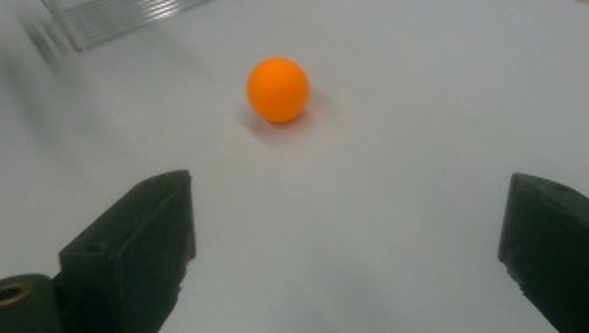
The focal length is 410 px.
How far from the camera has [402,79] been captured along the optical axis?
29.1cm

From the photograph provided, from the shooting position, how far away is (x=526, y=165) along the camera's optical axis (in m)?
0.23

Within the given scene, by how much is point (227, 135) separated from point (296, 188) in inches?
2.58

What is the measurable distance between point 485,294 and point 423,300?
2.8 centimetres

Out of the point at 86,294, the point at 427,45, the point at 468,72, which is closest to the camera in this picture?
the point at 86,294

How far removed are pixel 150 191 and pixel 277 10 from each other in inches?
13.51

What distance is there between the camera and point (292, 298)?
0.621 feet

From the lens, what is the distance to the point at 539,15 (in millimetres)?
333

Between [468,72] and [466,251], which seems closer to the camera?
[466,251]

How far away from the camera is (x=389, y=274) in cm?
19.3

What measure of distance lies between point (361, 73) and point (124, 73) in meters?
0.19

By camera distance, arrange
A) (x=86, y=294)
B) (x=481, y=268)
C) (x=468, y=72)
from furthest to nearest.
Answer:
(x=468, y=72) > (x=481, y=268) > (x=86, y=294)

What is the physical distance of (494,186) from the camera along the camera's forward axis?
8.70 inches

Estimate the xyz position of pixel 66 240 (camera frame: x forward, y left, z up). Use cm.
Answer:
(22.2, 12.3, -4.0)

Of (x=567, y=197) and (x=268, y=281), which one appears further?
(x=268, y=281)

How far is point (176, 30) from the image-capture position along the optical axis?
0.36 metres

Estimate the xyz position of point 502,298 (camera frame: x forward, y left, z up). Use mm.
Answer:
(179, -94, -60)

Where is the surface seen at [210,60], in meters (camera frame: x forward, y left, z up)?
(0.327, 0.067, 0.085)

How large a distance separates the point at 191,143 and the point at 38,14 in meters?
0.27

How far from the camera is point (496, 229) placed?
20.3cm

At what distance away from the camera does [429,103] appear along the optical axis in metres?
0.27

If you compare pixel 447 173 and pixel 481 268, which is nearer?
pixel 481 268
